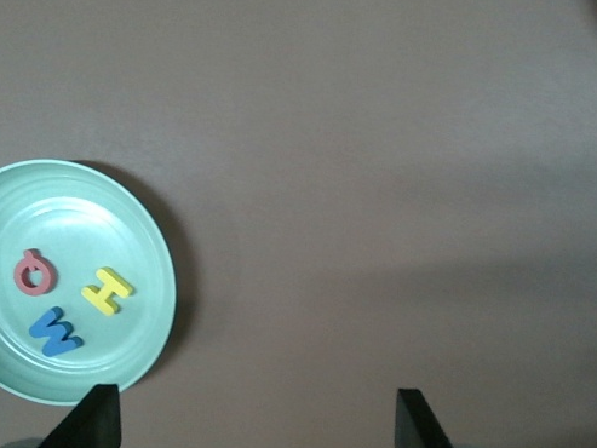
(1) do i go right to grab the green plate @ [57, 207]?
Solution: No
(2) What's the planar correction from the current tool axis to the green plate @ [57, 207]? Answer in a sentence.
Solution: Aligning the claw with the green plate @ [57, 207] in the tool frame takes 17.9 cm to the left and 6.4 cm up.
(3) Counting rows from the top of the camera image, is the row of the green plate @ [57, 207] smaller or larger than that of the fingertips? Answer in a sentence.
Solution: The row number is smaller for the green plate @ [57, 207].
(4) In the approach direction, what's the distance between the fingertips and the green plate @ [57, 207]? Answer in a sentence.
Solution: To be level with the green plate @ [57, 207], the gripper must still advance 22.4 cm.
